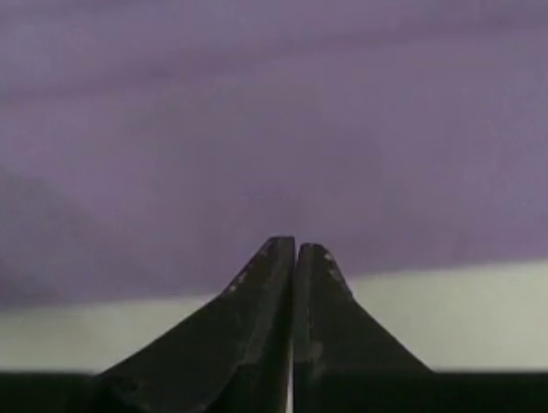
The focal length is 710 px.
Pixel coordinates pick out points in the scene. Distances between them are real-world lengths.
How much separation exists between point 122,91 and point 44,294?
106 millimetres

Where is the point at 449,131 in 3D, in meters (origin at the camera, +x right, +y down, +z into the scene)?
(0.073, -0.031, 0.290)

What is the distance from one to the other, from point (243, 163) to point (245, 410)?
0.812 feet

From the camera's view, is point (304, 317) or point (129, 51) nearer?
point (304, 317)

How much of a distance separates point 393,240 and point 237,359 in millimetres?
229

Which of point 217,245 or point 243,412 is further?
point 217,245

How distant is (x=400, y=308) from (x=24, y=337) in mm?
181

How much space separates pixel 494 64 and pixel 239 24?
0.10m

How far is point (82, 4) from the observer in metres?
0.30

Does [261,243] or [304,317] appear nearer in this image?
[304,317]

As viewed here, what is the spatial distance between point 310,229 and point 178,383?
23.5 cm

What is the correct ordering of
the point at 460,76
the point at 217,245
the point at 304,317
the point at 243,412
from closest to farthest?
the point at 243,412 → the point at 304,317 → the point at 460,76 → the point at 217,245

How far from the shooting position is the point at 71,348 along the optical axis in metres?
0.35

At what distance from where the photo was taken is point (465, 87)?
284 millimetres

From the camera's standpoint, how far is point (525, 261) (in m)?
0.30

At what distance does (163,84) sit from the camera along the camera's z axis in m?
0.30

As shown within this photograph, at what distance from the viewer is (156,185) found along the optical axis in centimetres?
31.8

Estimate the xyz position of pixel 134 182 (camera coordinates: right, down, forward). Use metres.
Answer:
(-0.061, -0.011, 0.319)

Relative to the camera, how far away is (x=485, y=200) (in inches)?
11.65

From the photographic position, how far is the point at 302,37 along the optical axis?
28.8 centimetres

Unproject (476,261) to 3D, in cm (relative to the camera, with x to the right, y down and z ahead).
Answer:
(8.8, 2.4, 30.5)

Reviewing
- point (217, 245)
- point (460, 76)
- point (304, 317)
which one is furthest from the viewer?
point (217, 245)

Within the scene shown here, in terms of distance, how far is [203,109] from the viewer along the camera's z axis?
30.4 cm
